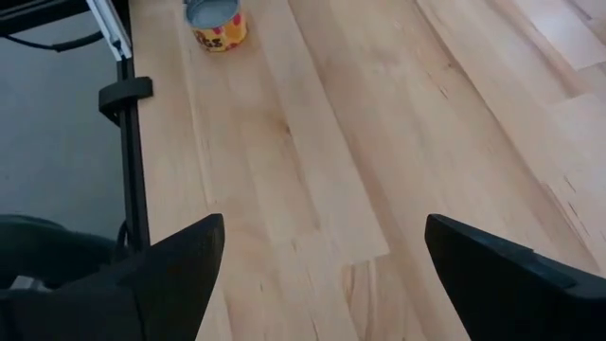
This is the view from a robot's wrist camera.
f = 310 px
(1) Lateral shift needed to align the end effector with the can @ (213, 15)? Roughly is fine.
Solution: 11 cm left.
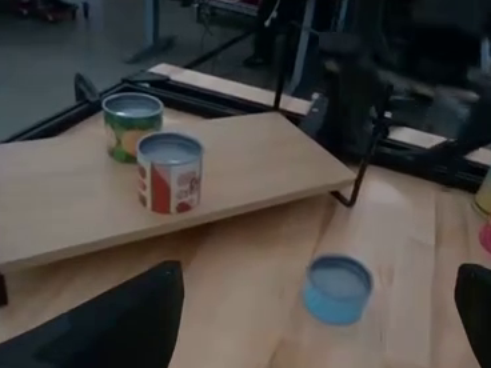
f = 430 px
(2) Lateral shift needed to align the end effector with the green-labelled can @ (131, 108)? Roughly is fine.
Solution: 18 cm left.
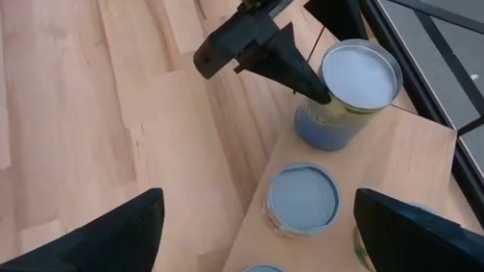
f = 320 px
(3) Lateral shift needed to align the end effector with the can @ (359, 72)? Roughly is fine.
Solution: 10 cm right.
